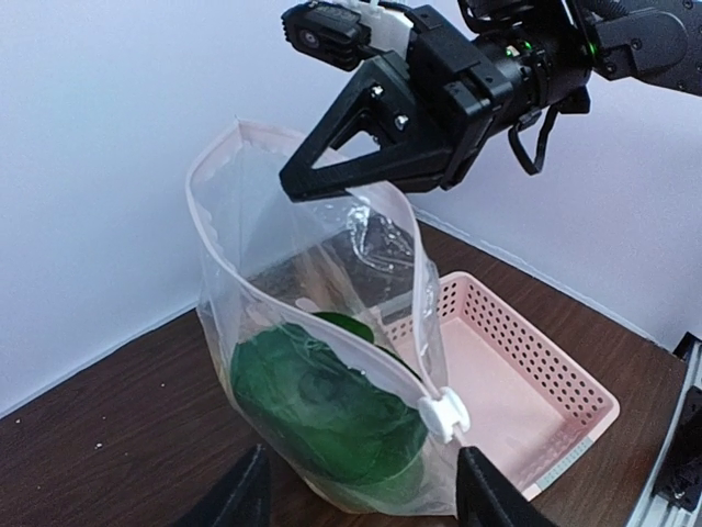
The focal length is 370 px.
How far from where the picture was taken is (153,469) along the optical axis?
0.376 metres

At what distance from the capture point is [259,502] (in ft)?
0.268

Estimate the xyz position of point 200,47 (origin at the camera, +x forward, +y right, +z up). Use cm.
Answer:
(46.3, -24.9, 35.2)

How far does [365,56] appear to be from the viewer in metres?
0.192

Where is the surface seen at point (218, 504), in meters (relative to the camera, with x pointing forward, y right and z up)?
(0.062, -0.029, -0.047)

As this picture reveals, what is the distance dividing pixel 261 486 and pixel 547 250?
0.686 meters

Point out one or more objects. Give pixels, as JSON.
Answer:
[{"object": "pinkish zipper", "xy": [415, 287]}, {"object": "big green vegetable", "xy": [330, 406]}]

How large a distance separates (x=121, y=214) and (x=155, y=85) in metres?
0.208

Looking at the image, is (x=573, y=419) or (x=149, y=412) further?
(x=149, y=412)

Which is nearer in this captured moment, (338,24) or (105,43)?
(338,24)

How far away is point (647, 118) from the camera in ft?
1.309

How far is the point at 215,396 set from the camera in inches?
18.51

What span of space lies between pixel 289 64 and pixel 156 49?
0.236 metres

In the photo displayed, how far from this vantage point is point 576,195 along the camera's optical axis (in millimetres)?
552

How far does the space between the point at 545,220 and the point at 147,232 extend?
69.9 cm

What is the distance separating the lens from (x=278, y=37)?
21.14 inches

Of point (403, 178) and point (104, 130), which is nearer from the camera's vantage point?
point (403, 178)

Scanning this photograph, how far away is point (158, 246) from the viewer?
560mm
